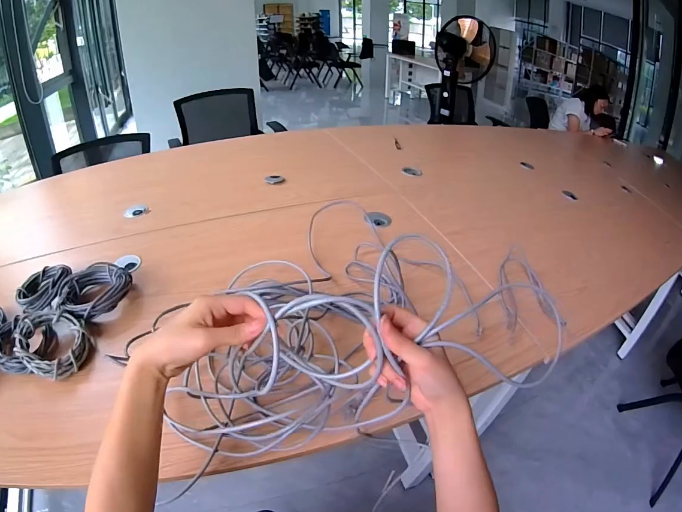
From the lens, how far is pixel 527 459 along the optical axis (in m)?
1.06

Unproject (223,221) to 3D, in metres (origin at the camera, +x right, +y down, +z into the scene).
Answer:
(-0.277, -0.085, 0.848)

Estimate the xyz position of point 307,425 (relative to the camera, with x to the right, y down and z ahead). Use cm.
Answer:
(-3.2, 19.4, 39.2)

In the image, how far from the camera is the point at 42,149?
1.62 meters

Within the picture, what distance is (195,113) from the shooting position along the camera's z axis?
1.79 metres

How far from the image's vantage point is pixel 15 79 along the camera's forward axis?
1344mm

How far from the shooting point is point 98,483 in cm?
22.5

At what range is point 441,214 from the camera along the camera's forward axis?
0.97 m

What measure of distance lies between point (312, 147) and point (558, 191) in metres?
0.97

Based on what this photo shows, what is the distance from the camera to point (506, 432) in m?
1.20

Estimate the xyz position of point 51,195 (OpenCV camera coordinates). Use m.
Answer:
(-0.980, -0.229, 0.971)

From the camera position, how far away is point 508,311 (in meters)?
0.65

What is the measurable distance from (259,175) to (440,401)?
35.93 inches

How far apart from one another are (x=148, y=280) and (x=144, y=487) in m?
0.49

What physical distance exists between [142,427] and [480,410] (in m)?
0.72

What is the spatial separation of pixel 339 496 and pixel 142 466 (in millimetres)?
908

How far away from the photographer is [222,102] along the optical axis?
1.85 metres
